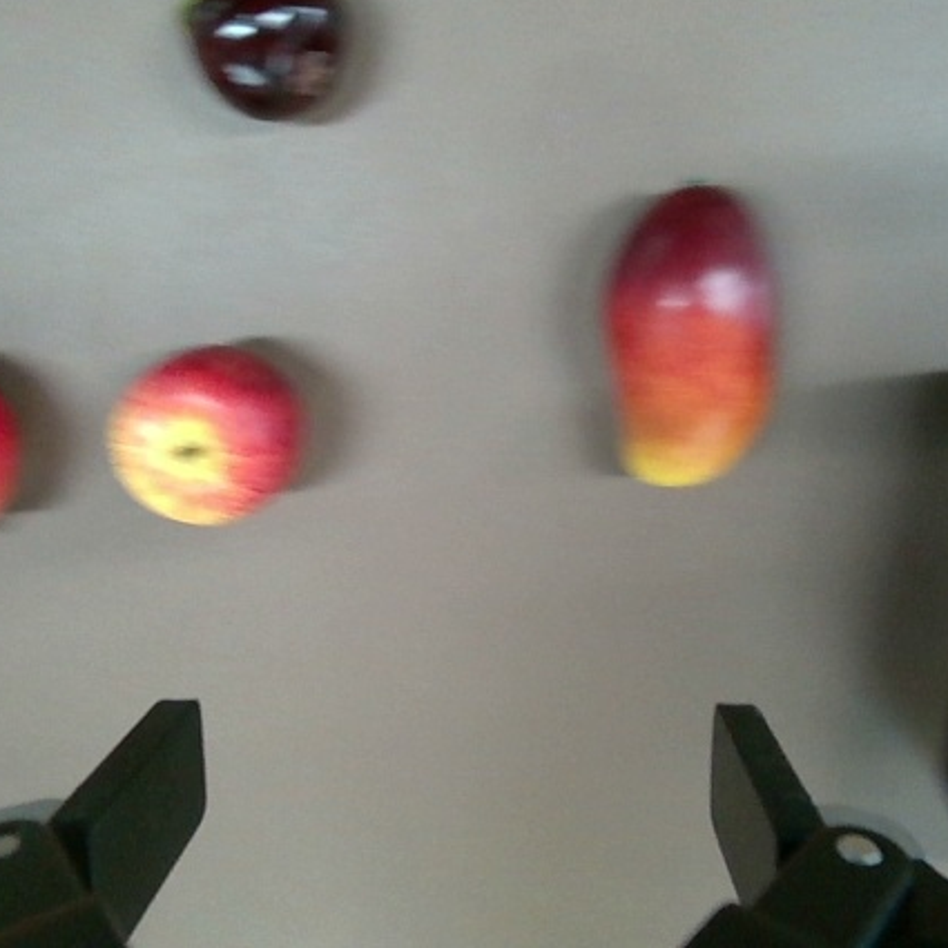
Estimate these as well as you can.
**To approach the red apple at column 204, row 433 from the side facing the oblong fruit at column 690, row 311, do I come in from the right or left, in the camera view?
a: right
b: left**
a

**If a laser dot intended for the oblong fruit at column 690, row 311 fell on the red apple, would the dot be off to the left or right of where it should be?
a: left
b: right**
a

